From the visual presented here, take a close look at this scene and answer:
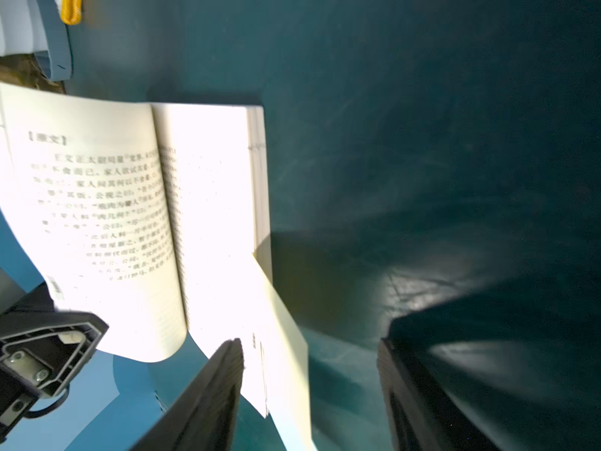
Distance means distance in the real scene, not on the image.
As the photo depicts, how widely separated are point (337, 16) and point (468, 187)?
6.1cm

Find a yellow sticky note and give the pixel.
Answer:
(283, 332)

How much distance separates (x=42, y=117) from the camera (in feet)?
0.372

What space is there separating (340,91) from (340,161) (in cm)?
2.1

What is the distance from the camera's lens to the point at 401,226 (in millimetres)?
81

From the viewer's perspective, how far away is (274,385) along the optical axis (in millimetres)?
147

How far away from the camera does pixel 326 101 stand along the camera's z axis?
86 mm

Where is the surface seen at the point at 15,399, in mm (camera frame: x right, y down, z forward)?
(-205, 117, 189)

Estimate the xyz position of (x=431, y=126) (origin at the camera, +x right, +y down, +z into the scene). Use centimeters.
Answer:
(3.6, -2.5, 6.7)

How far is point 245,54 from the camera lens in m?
0.106

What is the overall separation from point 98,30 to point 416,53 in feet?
0.934

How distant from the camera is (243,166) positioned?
0.111 meters

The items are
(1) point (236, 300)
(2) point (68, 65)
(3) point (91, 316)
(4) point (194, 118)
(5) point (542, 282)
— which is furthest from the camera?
(2) point (68, 65)

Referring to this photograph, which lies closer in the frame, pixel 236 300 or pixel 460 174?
pixel 460 174

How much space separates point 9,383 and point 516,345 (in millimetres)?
300

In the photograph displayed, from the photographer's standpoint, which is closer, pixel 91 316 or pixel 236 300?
pixel 236 300

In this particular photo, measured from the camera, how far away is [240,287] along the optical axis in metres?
0.140

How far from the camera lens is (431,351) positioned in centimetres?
8.6
